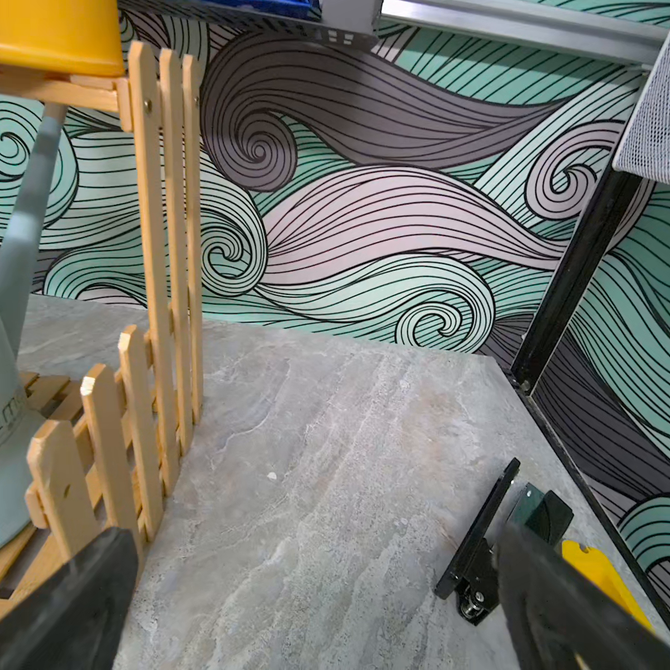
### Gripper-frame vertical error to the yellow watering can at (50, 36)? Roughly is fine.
122 millimetres up

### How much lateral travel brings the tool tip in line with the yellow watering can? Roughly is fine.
114 millimetres left

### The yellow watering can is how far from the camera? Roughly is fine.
163 millimetres

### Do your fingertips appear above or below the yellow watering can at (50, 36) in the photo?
below

